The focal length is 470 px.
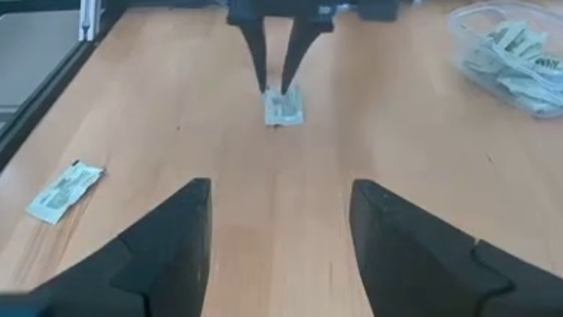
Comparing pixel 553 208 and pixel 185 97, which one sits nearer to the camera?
pixel 553 208

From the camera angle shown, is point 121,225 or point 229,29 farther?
point 229,29

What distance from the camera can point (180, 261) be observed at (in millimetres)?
72

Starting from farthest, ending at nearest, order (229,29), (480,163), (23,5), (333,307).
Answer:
(23,5) → (229,29) → (480,163) → (333,307)

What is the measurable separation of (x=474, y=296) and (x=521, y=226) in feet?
0.944

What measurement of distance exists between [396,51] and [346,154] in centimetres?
19.2

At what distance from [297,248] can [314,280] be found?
2.6 centimetres

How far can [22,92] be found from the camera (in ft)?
7.024

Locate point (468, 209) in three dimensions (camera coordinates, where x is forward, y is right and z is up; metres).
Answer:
(0.333, 0.125, -0.034)

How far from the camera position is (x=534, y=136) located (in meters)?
0.393

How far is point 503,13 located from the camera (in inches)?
22.75

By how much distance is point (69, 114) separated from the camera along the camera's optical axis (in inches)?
17.33

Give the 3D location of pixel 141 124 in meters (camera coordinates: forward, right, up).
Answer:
(0.423, -0.130, 0.031)

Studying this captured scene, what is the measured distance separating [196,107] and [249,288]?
211 millimetres

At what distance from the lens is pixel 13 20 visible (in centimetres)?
290.6

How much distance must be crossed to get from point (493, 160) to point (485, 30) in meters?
0.236

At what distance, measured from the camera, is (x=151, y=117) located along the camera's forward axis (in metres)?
0.433

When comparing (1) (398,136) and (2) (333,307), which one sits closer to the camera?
(2) (333,307)

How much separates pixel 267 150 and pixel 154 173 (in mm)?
93

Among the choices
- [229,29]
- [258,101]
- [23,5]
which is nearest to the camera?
[258,101]

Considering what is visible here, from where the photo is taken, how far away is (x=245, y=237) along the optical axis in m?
0.318

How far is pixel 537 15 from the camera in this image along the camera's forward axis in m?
0.572

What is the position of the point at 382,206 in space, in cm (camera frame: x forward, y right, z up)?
(9.3, 1.9, -0.9)
